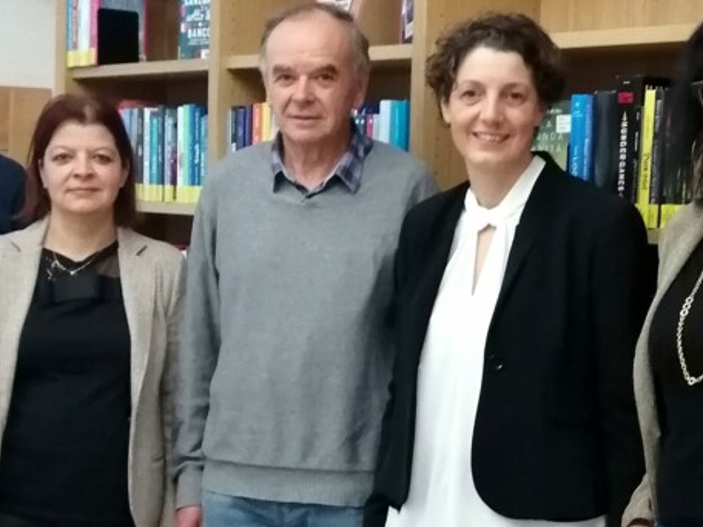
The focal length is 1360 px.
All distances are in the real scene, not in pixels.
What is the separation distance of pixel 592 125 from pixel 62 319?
952mm

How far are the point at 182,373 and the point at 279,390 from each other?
8.9 inches

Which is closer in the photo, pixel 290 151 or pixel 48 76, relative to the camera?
pixel 290 151

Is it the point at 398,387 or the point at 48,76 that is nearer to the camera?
the point at 398,387

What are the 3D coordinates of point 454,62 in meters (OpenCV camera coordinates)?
(0.15, -0.30, 2.04)

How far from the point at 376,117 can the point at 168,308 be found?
0.63m

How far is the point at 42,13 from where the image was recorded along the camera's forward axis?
461cm

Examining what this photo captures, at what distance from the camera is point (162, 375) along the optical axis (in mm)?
2380

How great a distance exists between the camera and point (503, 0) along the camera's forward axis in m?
2.71

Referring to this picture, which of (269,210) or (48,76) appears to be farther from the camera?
(48,76)

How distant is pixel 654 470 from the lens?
1831mm

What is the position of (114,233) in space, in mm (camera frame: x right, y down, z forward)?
(-416, -52, 2419)

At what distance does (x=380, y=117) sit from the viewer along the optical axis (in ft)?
8.91

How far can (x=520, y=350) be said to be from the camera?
1937 mm

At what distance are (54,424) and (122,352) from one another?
164mm

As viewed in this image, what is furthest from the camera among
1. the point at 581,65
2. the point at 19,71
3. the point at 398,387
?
the point at 19,71

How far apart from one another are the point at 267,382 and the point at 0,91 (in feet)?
8.56

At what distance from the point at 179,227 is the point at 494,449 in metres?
1.87

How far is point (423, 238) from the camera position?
6.95 ft

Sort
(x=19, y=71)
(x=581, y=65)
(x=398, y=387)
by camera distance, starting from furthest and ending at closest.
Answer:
(x=19, y=71) > (x=581, y=65) > (x=398, y=387)

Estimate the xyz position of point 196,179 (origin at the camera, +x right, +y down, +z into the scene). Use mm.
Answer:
(-362, -196, 3219)

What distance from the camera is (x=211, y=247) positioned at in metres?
2.36

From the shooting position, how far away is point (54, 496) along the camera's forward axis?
7.42ft
